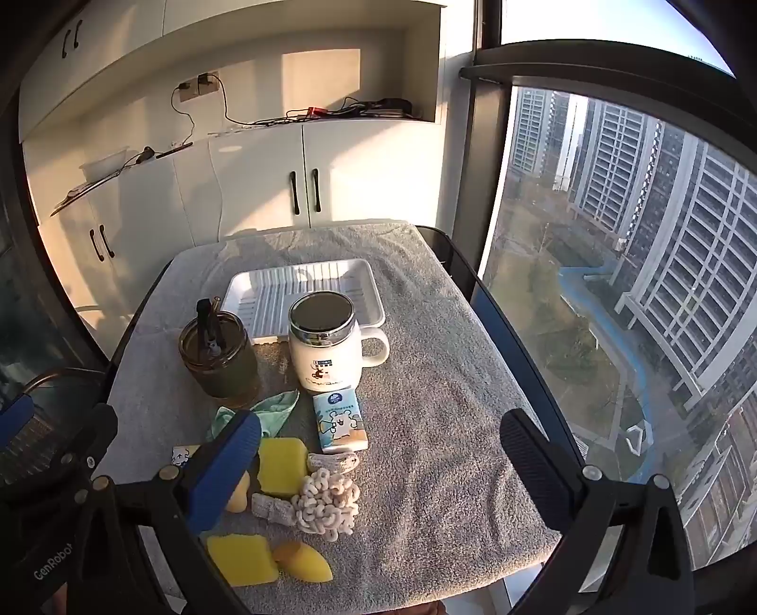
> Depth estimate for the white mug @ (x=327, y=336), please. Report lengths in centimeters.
29.9 centimeters
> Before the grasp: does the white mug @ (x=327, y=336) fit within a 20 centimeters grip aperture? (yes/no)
yes
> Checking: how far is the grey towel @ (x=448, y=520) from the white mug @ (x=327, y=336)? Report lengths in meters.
0.240 meters
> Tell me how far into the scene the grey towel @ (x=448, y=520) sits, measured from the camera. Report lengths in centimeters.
25.7 centimeters
